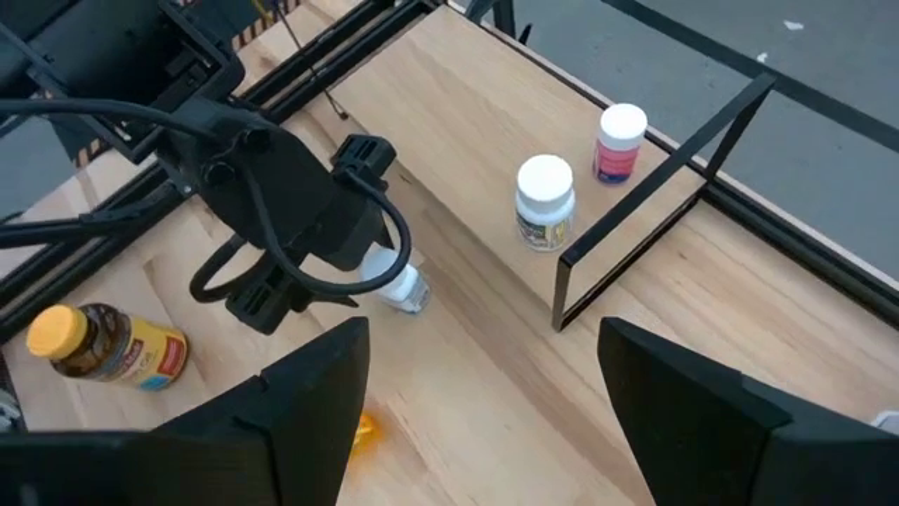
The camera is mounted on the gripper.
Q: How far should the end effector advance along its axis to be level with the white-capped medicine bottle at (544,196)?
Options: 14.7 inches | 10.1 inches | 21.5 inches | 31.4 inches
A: 10.1 inches
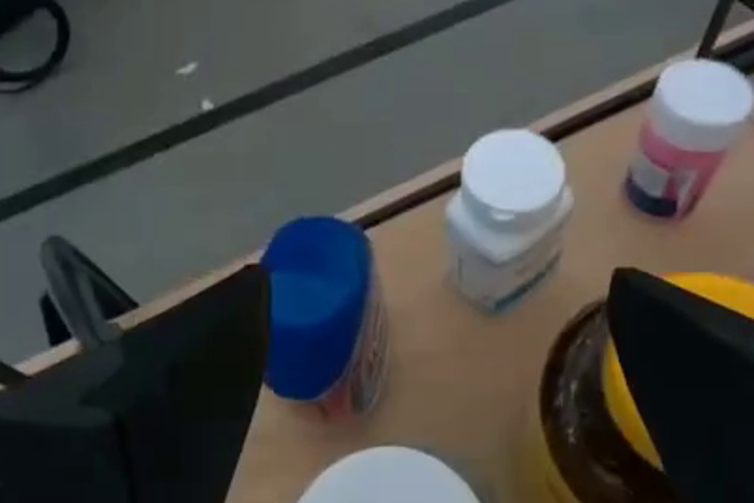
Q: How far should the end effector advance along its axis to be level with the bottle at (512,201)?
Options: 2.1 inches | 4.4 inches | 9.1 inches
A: 4.4 inches
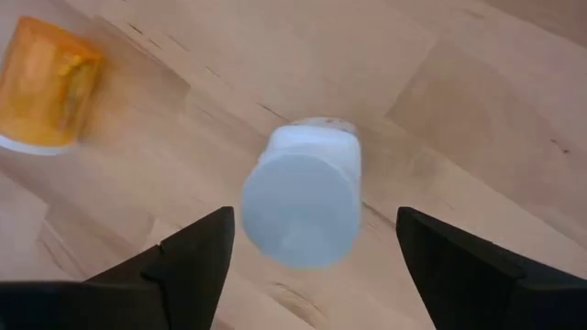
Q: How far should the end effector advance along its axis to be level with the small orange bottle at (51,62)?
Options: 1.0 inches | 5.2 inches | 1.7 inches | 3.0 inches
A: 3.0 inches
